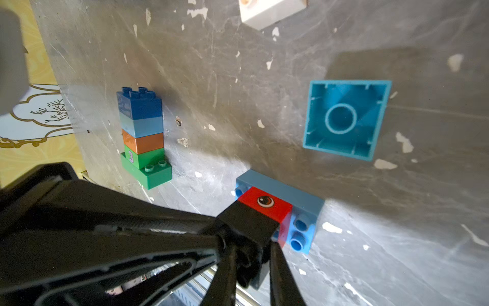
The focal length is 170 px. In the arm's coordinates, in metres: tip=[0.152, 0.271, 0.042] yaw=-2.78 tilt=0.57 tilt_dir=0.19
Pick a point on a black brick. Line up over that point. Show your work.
Black brick: at (249, 225)
Spot straight below the gripper: (251, 252)
Error right in the image ~ -0.001 m
Error up in the image ~ 0.017 m
Image right, in the arm's axes = (cos(yaw), sin(yaw)) = (cos(-2.78), sin(-2.78)) = (-0.935, -0.354)
Image up, in the arm's axes = (-sin(yaw), cos(yaw)) = (0.354, -0.935)
Move = error right * image right + error up * image up = -0.001 * (-0.935, -0.354) + 0.017 * (0.354, -0.935) = (0.007, -0.016) m
Goal = tip + move = (0.152, 0.271) + (0.007, -0.016) = (0.159, 0.255) m
Length of the move = sqrt(0.007**2 + (-0.016)**2) = 0.017 m
Lined up before the move (within 0.02 m)? 0.017 < 0.02, so yes
